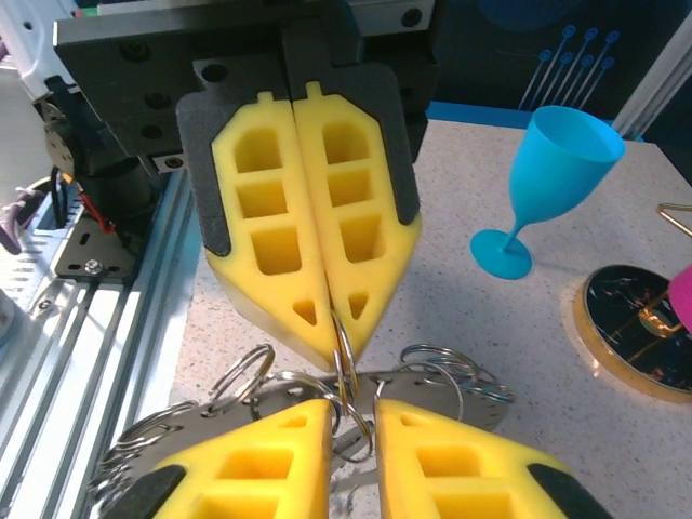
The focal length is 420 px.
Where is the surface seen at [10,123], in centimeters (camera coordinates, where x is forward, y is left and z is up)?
(52.3, 42.2, 17.5)

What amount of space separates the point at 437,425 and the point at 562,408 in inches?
14.59

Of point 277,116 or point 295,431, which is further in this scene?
point 277,116

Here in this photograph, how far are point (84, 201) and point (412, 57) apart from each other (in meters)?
0.379

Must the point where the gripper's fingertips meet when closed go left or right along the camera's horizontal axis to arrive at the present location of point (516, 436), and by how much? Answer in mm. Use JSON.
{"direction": "right", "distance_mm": 143}

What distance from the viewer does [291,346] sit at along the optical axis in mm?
103

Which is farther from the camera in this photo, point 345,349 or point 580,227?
point 580,227

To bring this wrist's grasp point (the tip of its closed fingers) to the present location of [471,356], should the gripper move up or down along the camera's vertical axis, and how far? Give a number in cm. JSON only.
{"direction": "down", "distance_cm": 5.4}

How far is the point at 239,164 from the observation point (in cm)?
9.9

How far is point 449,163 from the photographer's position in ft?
1.957

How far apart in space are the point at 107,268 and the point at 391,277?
1.256 feet

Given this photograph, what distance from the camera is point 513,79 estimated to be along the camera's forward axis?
2.297 ft

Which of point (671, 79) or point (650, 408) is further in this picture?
point (671, 79)

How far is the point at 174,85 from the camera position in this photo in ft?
0.364

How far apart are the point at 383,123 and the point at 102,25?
70mm

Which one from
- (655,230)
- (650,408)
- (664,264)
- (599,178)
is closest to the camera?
(599,178)

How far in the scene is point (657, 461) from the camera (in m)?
0.364

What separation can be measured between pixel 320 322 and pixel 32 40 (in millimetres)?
351

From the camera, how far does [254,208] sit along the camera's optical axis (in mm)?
101

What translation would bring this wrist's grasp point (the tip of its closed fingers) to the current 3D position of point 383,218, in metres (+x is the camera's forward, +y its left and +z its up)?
(0.007, -0.007, 0.045)

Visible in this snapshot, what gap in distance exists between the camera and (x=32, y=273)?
0.393m

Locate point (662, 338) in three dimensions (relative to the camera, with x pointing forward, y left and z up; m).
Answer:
(0.424, -0.319, -0.076)

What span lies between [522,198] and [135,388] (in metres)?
0.384

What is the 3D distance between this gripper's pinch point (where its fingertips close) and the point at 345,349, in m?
0.016

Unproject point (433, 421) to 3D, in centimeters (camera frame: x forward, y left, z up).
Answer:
(7.9, -1.6, -2.9)

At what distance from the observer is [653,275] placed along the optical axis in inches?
18.93

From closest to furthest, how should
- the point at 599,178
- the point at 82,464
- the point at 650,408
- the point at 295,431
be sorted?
1. the point at 295,431
2. the point at 82,464
3. the point at 599,178
4. the point at 650,408
